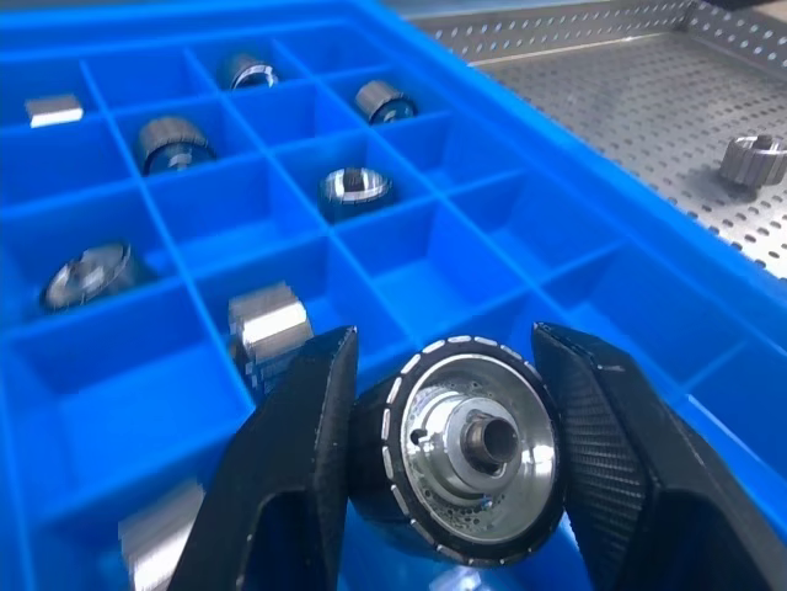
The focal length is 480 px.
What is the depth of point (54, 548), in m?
0.100
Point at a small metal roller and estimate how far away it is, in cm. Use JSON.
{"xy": [384, 104], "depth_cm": 25.7}
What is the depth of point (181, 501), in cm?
11.5
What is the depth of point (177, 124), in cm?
21.4
